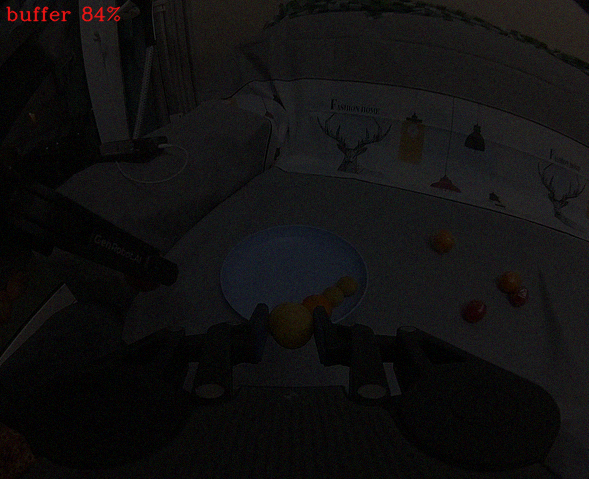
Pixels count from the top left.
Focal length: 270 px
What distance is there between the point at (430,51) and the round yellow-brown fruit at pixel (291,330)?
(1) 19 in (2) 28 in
(2)
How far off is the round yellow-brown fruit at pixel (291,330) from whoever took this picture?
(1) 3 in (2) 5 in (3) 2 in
(2)
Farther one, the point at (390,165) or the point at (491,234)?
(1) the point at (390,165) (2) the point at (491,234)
(1)
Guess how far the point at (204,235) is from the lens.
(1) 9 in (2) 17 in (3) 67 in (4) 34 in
(2)
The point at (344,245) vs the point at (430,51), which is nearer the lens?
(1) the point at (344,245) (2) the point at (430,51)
(1)
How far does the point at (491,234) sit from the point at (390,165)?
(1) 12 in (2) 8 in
(1)
